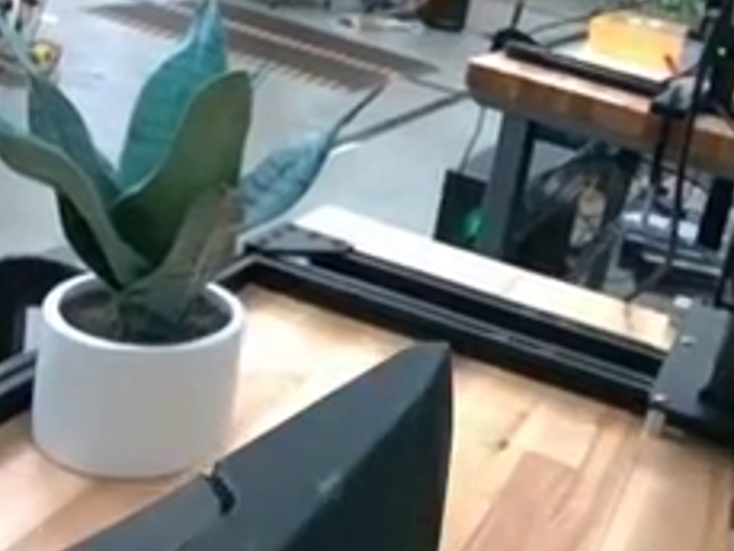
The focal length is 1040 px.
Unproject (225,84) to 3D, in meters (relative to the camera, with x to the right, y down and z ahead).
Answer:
(-0.056, -0.080, 0.453)

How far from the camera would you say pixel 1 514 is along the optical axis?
21.46 inches

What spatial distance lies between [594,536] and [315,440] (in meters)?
0.53

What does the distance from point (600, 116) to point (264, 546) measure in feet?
5.65

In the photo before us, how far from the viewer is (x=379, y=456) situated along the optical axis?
0.08 metres

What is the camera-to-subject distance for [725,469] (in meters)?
0.66

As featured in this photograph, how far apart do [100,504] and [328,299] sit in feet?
0.89

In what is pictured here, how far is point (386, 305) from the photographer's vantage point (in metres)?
0.78

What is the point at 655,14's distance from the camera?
221.9 cm

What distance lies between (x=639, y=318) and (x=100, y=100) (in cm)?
333.4

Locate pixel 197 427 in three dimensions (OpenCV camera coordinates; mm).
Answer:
(-84, 79, 585)

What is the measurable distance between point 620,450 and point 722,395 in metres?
0.09

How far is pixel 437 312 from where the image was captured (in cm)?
77.9

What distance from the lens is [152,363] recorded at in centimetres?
55.3

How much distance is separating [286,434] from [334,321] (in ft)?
2.26

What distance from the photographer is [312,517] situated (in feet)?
0.24

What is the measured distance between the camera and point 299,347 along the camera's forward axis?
73.2 centimetres

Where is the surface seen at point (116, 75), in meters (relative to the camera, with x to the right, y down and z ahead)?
(-0.917, -0.770, 4.229)
